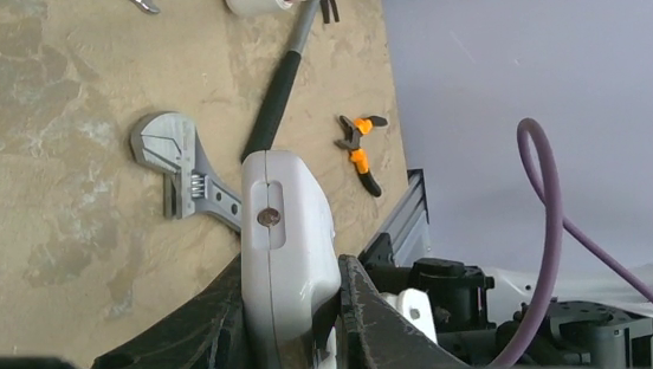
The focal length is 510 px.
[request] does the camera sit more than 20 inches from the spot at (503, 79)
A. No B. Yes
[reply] B.
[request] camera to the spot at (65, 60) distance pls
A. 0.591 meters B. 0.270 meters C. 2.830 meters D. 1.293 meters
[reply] B.
